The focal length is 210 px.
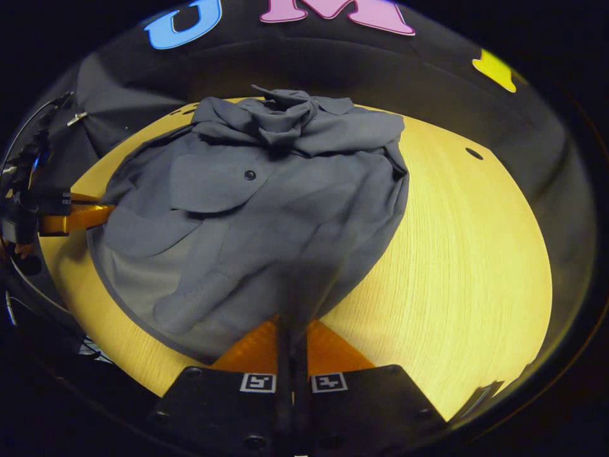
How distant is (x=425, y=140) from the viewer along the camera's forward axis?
0.372 m

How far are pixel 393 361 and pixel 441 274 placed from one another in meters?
0.105

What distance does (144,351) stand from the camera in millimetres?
106

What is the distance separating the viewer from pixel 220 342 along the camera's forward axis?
11.8cm

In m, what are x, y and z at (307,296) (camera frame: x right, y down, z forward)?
(0.003, 0.057, 0.144)

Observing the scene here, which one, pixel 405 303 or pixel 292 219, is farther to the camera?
pixel 292 219

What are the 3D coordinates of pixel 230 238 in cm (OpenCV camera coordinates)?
(-6.8, 1.1, 18.0)

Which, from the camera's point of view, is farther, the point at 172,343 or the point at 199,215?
the point at 199,215

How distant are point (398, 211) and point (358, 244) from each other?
69 millimetres

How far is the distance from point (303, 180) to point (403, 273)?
6.30 inches

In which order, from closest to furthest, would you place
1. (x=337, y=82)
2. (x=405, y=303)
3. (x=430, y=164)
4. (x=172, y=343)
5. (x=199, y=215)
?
(x=172, y=343), (x=405, y=303), (x=199, y=215), (x=430, y=164), (x=337, y=82)

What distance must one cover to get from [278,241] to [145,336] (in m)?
0.168

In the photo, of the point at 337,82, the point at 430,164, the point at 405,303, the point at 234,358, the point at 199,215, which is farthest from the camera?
the point at 337,82

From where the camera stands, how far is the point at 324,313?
14.4 centimetres

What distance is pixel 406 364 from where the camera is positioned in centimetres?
11.3

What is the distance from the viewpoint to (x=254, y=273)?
0.157 metres

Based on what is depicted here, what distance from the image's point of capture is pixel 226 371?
0.060 m

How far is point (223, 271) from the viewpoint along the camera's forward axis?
0.151 meters

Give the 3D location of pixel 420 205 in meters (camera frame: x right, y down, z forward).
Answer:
(0.147, -0.033, 0.226)

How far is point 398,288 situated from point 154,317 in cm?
20.9

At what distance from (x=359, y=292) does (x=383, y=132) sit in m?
0.280

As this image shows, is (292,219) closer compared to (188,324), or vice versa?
(188,324)

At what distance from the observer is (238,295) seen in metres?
0.146
